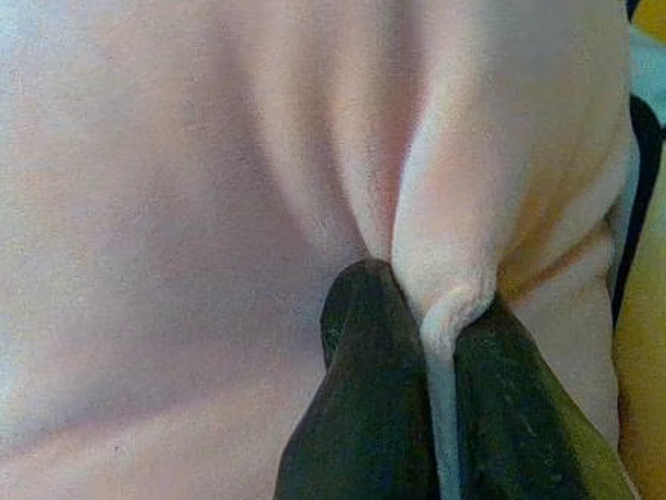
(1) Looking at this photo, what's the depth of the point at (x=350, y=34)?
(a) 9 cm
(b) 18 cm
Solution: a
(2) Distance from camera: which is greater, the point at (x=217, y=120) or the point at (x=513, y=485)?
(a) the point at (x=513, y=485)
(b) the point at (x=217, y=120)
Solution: b
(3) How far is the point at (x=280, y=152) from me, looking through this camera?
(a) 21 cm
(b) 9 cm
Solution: b
